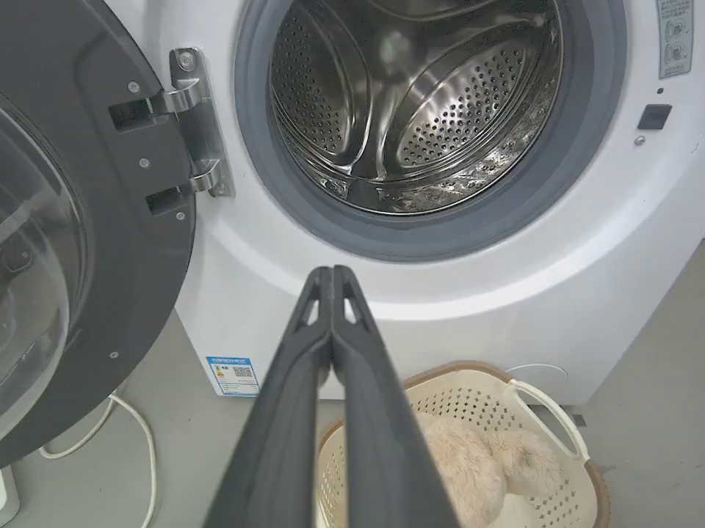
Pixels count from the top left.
The plush laundry near column 486, row 462 — depth? Answer: about 0.368 m
How much distance separates the camera from point column 151, row 260? Answer: about 0.321 m
Find the real distance, not the image one, between point column 44, row 405 and the plush laundry near column 486, row 462. Answer: about 0.425 m
What distance is there between point column 151, row 260 and the basket near column 465, row 385? Answer: about 0.438 m
Is the basket near column 465, row 385 less than 0.3 m away from where the picture was taken? Write 1 for yes and 0 for no. Answer: 0
